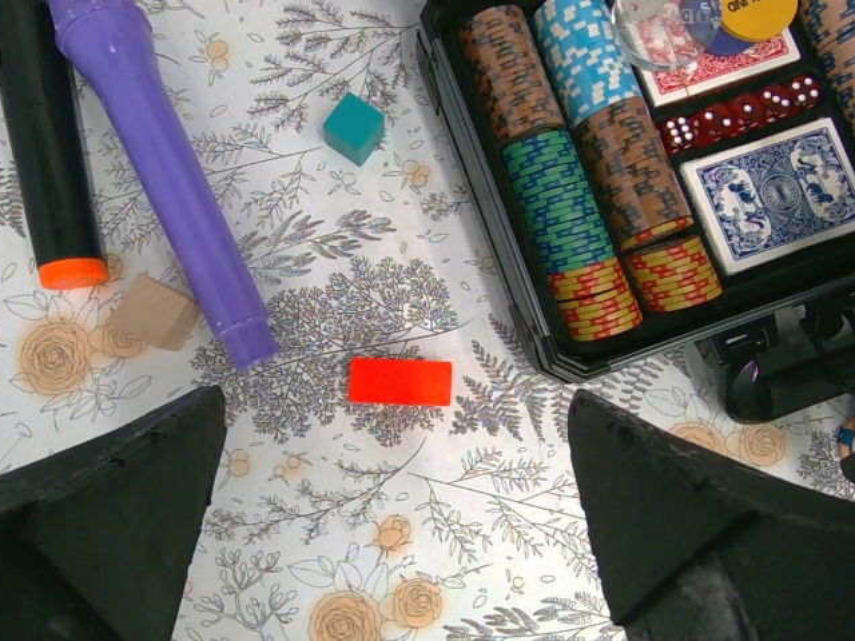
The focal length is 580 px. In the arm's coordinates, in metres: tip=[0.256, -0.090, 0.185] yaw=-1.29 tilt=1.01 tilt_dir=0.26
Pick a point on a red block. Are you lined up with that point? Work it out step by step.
Red block: pixel (390, 381)
Spot straight below the gripper: (386, 401)
Gap right in the picture ≈ 0.002 m
Gap up in the picture ≈ 0.011 m
Picture right, in the arm's axes = (cos(yaw), sin(yaw)) = (cos(-1.29), sin(-1.29)) = (0.277, -0.961)
Picture up, in the arm's axes = (-sin(yaw), cos(yaw)) = (0.961, 0.277)
Move = gap right × picture right + gap up × picture up = 0.002 × (0.277, -0.961) + 0.011 × (0.961, 0.277) = (0.011, 0.001) m
Goal = tip + move = (0.256, -0.090) + (0.011, 0.001) = (0.267, -0.089) m
Distance to move = √(0.011² + 0.001²) = 0.011 m
Lined up (within 0.02 m)? 0.011 < 0.02, so yes
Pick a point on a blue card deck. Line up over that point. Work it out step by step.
Blue card deck: pixel (776, 190)
Spot straight below the gripper: (386, 401)
Gap right in the picture ≈ 0.213 m
Gap up in the picture ≈ 0.113 m
Picture right, in the arm's axes = (cos(yaw), sin(yaw)) = (cos(-1.29), sin(-1.29)) = (0.277, -0.961)
Picture up, in the arm's axes = (-sin(yaw), cos(yaw)) = (0.961, 0.277)
Move = gap right × picture right + gap up × picture up = 0.213 × (0.277, -0.961) + 0.113 × (0.961, 0.277) = (0.168, -0.173) m
Goal = tip + move = (0.256, -0.090) + (0.168, -0.173) = (0.424, -0.263) m
Distance to move = √(0.168² + (-0.173)²) = 0.241 m
Lined up before the move (within 0.02 m)? 0.241 ≥ 0.02, so no
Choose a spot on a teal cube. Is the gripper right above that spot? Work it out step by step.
Teal cube: pixel (356, 123)
Spot straight below the gripper: (386, 401)
Gap right in the picture ≈ -0.017 m
Gap up in the picture ≈ 0.150 m
Picture right, in the arm's axes = (cos(yaw), sin(yaw)) = (cos(-1.29), sin(-1.29)) = (0.277, -0.961)
Picture up, in the arm's axes = (-sin(yaw), cos(yaw)) = (0.961, 0.277)
Move = gap right × picture right + gap up × picture up = -0.017 × (0.277, -0.961) + 0.150 × (0.961, 0.277) = (0.139, 0.058) m
Goal = tip + move = (0.256, -0.090) + (0.139, 0.058) = (0.395, -0.032) m
Distance to move = √(0.139² + 0.058²) = 0.151 m
Lined up (within 0.02 m)? 0.151 ≥ 0.02, so no
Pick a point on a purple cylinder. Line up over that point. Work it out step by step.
Purple cylinder: pixel (103, 32)
Spot straight below the gripper: (386, 401)
Gap right in the picture ≈ -0.147 m
Gap up in the picture ≈ 0.189 m
Picture right, in the arm's axes = (cos(yaw), sin(yaw)) = (cos(-1.29), sin(-1.29)) = (0.277, -0.961)
Picture up, in the arm's axes = (-sin(yaw), cos(yaw)) = (0.961, 0.277)
Move = gap right × picture right + gap up × picture up = -0.147 × (0.277, -0.961) + 0.189 × (0.961, 0.277) = (0.141, 0.194) m
Goal = tip + move = (0.256, -0.090) + (0.141, 0.194) = (0.397, 0.104) m
Distance to move = √(0.141² + 0.194²) = 0.240 m
Lined up before the move (within 0.02 m)? 0.240 ≥ 0.02, so no
